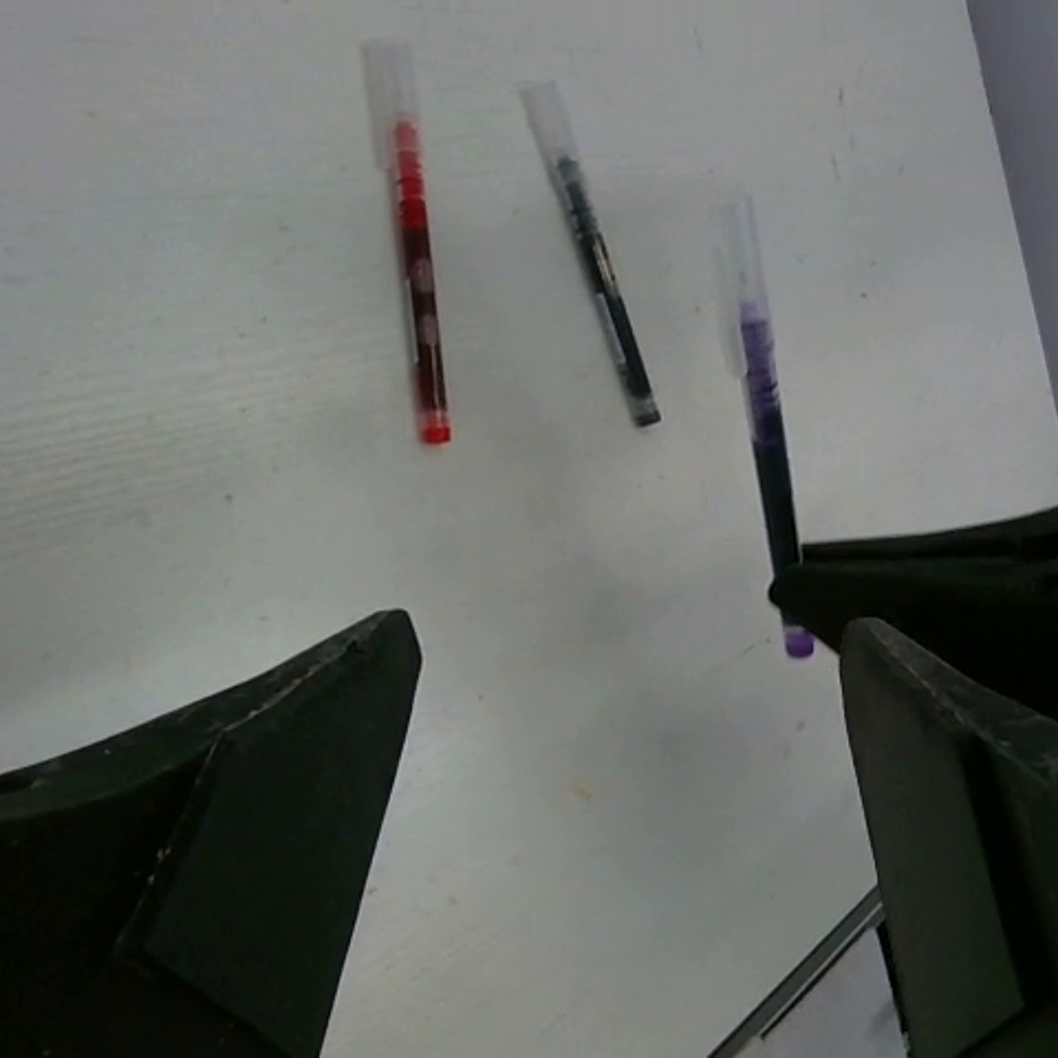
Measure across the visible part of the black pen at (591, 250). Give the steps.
Real size: about 14.3 cm
Edge pixels: (536, 85), (649, 423)
Apparent size = sqrt((649 - 536)^2 + (423 - 85)^2) = 356 px
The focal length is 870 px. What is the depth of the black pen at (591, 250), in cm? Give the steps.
Depth = focal length * real size / apparent size = 870 * 14.3 / 356 = 34.9 cm
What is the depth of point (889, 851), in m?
0.117
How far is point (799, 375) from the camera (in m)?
0.438
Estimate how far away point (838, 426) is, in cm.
45.8
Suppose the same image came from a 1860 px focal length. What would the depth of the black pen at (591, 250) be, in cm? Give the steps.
Depth = focal length * real size / apparent size = 1860 * 14.3 / 356 = 74.7 cm
